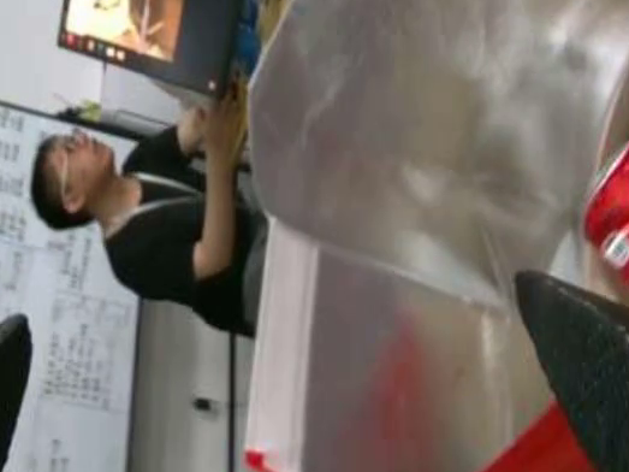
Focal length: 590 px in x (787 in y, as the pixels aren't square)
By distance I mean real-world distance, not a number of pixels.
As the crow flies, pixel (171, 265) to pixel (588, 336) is 140.7 centimeters.
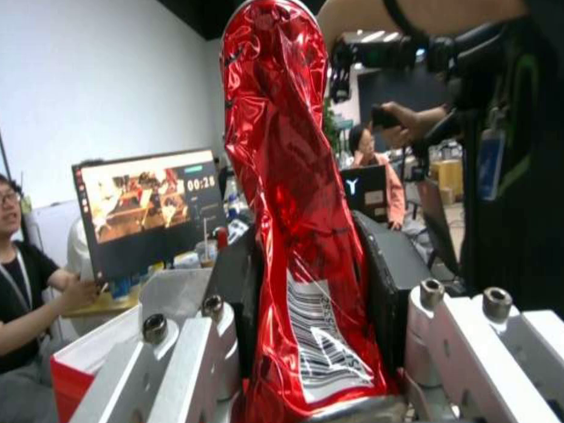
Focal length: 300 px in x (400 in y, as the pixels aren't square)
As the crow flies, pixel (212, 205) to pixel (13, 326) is 78.4 centimeters.
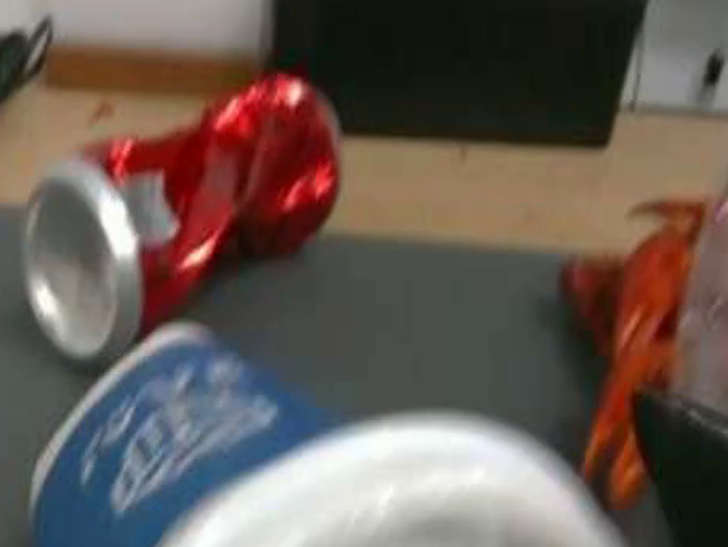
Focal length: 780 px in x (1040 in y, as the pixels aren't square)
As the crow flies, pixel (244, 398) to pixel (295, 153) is 22.0 centimeters.
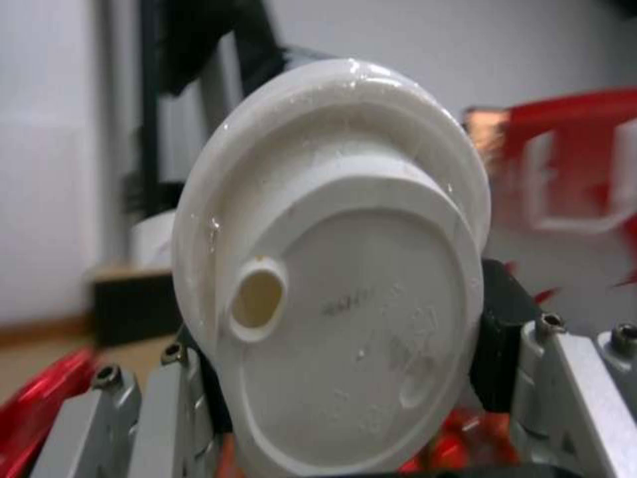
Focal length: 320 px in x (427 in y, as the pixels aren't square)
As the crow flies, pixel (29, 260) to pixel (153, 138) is 28.6 centimeters.
